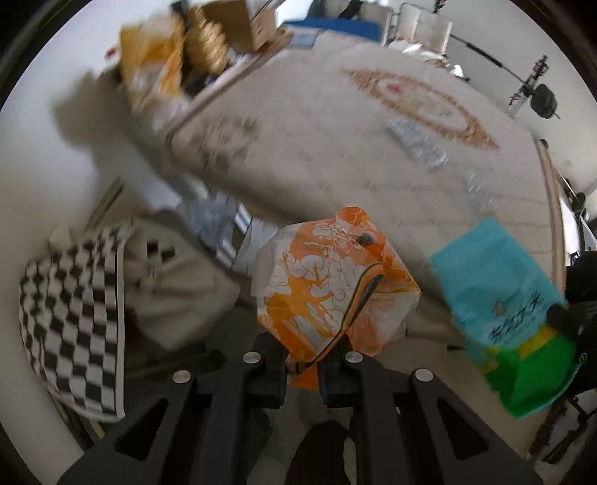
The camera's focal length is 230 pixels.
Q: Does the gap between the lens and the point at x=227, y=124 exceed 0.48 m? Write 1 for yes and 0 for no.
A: 0
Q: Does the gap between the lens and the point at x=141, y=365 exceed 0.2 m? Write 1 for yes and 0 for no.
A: 1
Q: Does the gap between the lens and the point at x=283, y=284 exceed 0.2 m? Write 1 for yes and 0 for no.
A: 0
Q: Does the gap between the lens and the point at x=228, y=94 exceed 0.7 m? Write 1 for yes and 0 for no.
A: 0
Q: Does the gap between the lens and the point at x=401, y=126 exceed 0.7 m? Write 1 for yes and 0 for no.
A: 0
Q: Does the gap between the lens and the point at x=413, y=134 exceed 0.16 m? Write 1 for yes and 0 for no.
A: 1
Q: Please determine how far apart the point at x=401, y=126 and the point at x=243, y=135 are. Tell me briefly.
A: Around 0.277 m.
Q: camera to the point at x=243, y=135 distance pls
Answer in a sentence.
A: The depth is 0.336 m.
